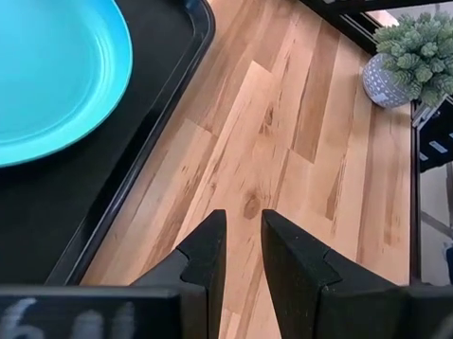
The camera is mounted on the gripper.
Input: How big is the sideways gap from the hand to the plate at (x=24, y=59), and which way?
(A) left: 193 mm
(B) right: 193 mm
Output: (A) left: 193 mm
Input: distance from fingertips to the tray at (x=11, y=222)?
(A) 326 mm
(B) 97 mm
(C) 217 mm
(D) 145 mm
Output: (C) 217 mm
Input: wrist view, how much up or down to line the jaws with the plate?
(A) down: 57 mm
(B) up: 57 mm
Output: (B) up: 57 mm
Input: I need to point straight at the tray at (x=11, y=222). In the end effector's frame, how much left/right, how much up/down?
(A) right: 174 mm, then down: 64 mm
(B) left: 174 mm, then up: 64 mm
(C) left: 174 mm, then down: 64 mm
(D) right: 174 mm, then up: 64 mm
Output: (C) left: 174 mm, then down: 64 mm
